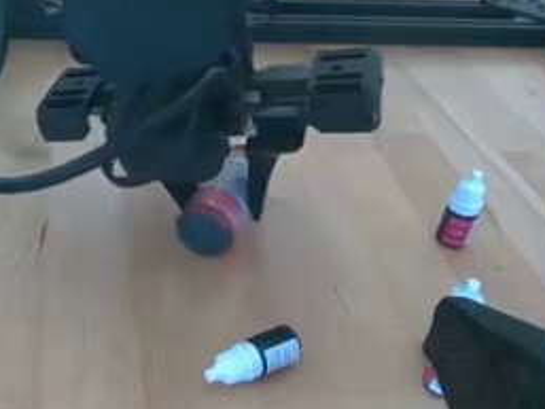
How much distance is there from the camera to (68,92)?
369mm

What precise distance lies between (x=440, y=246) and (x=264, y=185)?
0.404ft

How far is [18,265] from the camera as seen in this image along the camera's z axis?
364 millimetres

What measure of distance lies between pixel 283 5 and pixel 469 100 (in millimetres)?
202

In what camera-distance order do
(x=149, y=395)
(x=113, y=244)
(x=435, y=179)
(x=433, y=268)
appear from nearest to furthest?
(x=149, y=395), (x=113, y=244), (x=433, y=268), (x=435, y=179)

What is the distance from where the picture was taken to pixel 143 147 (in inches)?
12.15

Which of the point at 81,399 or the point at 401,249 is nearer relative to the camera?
the point at 81,399

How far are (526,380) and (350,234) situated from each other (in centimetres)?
35.0

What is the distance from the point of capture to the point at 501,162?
21.52 inches

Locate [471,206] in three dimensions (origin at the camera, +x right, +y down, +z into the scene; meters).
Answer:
(0.113, 0.001, 0.434)

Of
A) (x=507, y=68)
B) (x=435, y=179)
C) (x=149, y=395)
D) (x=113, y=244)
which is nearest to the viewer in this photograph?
(x=149, y=395)

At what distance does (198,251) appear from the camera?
398 mm

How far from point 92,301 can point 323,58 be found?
0.179 meters

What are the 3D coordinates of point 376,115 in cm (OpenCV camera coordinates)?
(4.7, -4.2, 34.4)

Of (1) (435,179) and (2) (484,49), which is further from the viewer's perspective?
(2) (484,49)

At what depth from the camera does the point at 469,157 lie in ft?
1.789

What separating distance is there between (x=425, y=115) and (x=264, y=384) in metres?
0.327

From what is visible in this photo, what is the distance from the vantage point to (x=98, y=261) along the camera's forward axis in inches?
14.95

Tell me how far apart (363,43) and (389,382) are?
0.427 m

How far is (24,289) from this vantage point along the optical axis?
352mm

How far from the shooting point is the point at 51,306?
34.6 cm

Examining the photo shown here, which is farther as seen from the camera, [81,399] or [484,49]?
[484,49]

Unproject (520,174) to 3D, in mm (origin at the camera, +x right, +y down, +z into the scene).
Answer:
(172, -21, 536)
